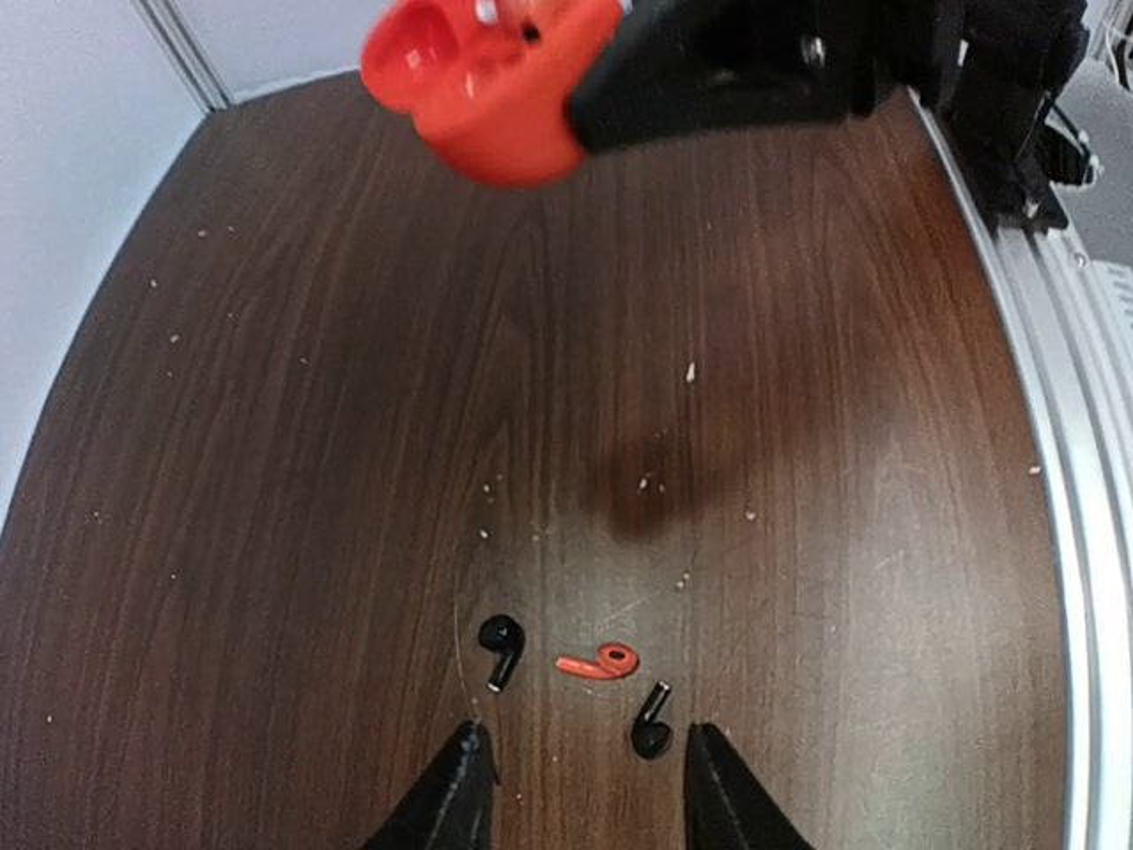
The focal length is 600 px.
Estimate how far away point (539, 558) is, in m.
0.258
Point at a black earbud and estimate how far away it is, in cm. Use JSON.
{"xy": [501, 636], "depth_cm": 23.5}
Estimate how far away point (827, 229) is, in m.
0.314
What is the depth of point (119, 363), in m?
0.363
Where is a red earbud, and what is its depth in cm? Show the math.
Pixel: (615, 663)
Endpoints: (556, 661), (638, 661)
Span in the image = 638 - 556 = 82 px
Actual span ~ 3.3 cm
Depth = focal length * actual span / span in the image = 600 * 3.3 / 82 = 24.1 cm
